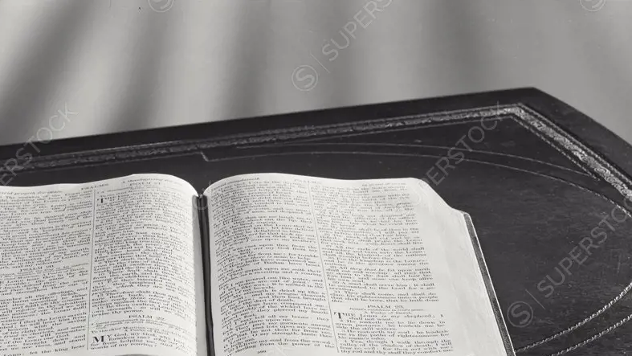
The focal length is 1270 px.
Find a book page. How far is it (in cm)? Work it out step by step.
Pixel: (329, 272)
Edge pixels: (211, 250), (453, 295)
Size in the image = √((453 − 211)² + (295 − 250)²) = 246 px
Actual size ≈ 14.5 cm
Distance = focal length × actual size / size in the image = 1270 × 14.5 / 246 = 74.9 cm
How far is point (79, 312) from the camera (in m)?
0.719
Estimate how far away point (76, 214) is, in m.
0.791
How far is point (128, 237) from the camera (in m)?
0.756
